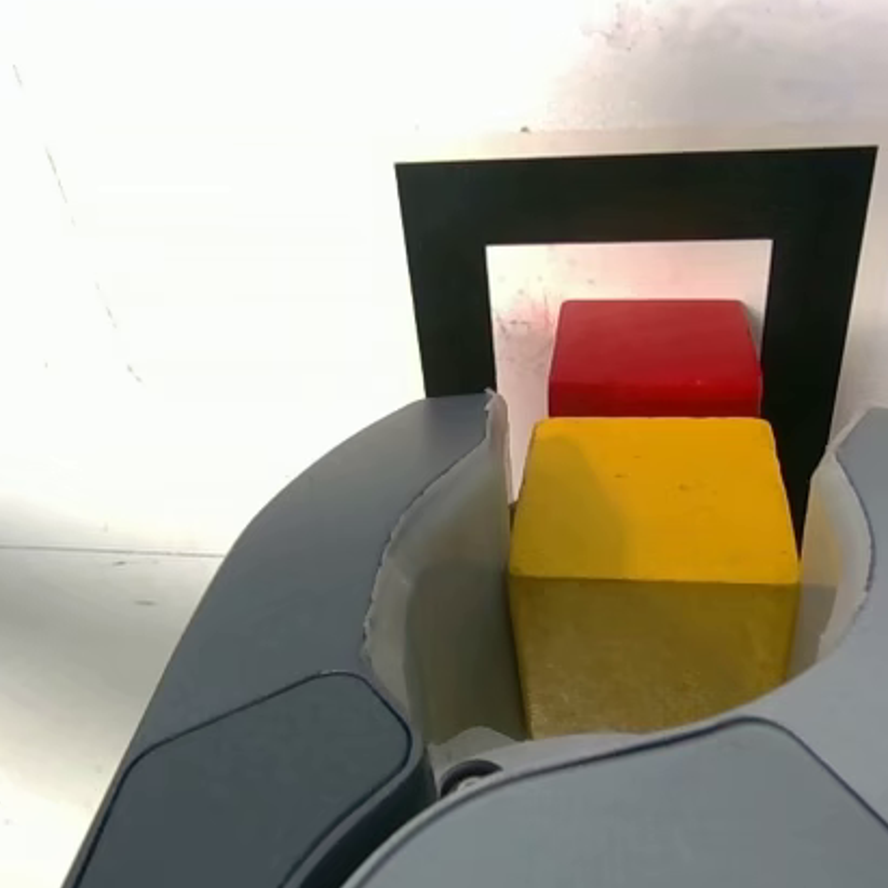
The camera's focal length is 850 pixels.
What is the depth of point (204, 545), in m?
0.249
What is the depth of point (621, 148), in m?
0.171
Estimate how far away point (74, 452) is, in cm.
23.5
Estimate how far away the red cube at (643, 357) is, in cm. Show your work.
Real size ≈ 4.0 cm
Edge pixels: (552, 357), (757, 357)
Apparent size = 757 - 552 = 205 px
Distance = focal length × real size / apparent size = 850 × 4.0 / 205 = 16.6 cm
